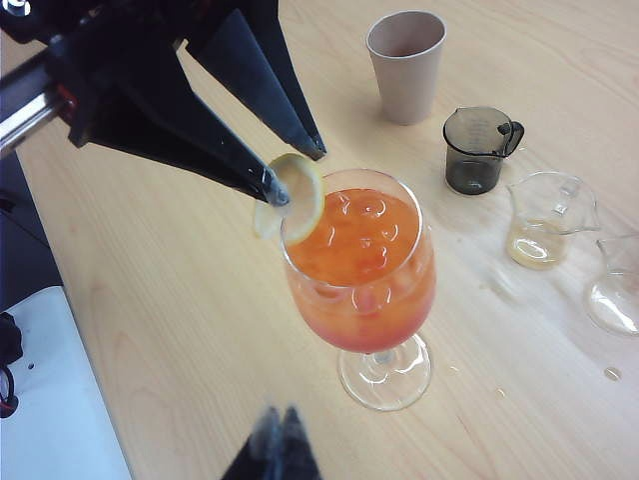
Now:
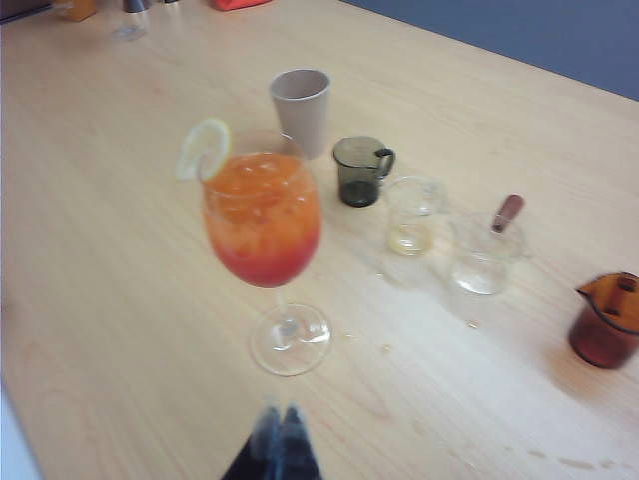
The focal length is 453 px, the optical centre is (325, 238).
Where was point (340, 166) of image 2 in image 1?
[452, 149]
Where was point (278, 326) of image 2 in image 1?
hidden
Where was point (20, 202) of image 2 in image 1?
[105, 167]
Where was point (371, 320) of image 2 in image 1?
[481, 351]
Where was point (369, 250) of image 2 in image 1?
[482, 256]
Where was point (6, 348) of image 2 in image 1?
[97, 337]
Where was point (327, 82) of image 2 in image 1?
[441, 35]
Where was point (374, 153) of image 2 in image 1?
[497, 129]
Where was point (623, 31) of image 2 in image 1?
out of view
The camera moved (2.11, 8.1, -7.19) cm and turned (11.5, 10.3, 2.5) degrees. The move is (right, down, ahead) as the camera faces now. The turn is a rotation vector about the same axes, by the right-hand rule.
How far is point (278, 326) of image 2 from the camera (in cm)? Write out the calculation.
Same point in image 1: hidden, so can't triangulate
Depth: about 42.4 cm
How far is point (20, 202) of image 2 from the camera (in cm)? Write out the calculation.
Same point in image 1: (105, 167)
Lens distortion: small
With the camera's turn undone = (105, 167) rotated by (-11.5, -10.3, -2.5) degrees = (-5, 268)
Shift in y = 268 - 202 = 66 px
Pixels from centre = 268 - 238 = 30 px
Depth = (focal length * move down - pixels from centre * move ahead) / shift = (453 * 8.1 - 30 * (-7.19)) / 66 = (3669.3 - (-215.7)) / 66 = 3885 / 66 = 58.9 cm
